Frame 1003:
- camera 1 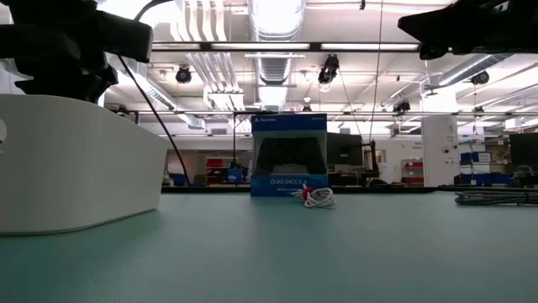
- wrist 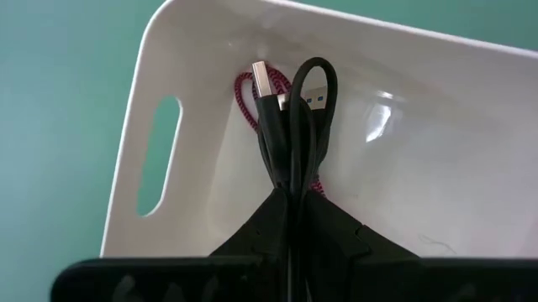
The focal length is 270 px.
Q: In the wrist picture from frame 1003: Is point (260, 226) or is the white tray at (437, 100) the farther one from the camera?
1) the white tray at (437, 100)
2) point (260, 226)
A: 1
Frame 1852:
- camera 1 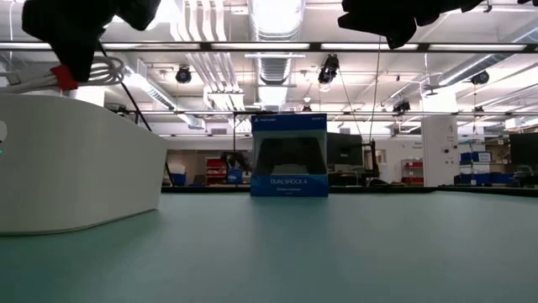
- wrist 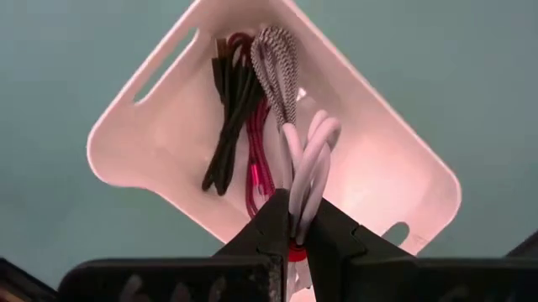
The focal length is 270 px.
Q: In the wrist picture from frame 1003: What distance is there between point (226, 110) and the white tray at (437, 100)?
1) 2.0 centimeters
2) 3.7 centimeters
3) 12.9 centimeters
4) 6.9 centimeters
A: 3
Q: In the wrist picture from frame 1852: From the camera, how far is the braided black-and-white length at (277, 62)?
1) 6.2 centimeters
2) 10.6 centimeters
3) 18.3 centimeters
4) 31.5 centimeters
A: 3
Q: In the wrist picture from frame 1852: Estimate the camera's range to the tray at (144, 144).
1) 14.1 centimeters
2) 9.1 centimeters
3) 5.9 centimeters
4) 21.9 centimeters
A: 4
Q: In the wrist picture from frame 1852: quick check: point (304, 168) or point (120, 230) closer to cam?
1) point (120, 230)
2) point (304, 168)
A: 2
